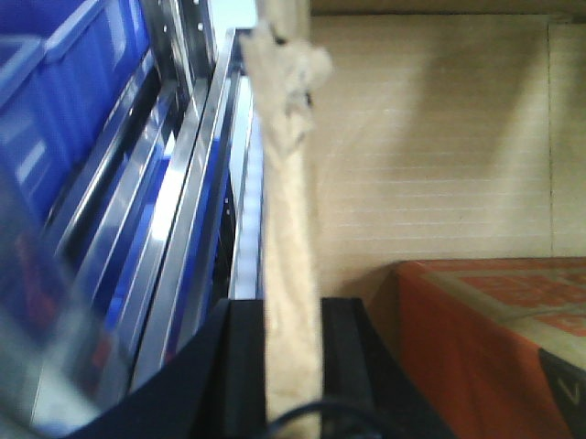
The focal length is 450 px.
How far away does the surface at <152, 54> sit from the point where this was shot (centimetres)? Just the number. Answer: 86.8
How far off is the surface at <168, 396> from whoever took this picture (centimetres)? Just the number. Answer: 7.3
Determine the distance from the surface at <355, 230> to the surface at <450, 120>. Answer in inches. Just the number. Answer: 3.4
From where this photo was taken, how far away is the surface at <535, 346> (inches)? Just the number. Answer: 6.0
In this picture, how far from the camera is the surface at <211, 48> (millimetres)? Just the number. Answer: 839
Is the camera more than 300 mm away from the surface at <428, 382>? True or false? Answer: False.
